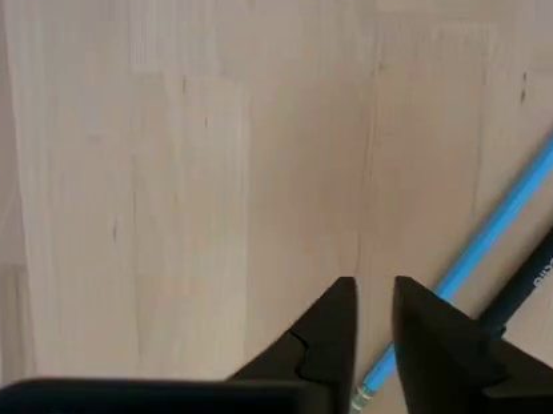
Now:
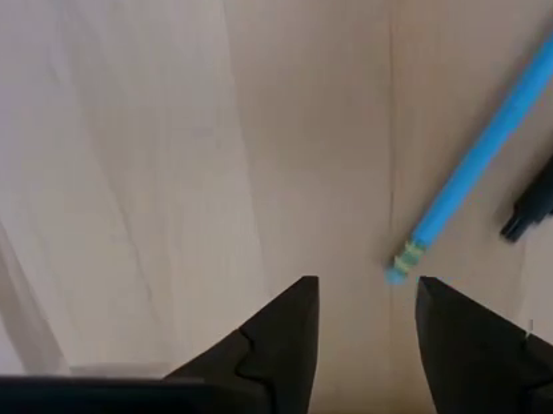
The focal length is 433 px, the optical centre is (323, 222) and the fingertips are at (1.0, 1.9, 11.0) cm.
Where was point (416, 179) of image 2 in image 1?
[369, 339]
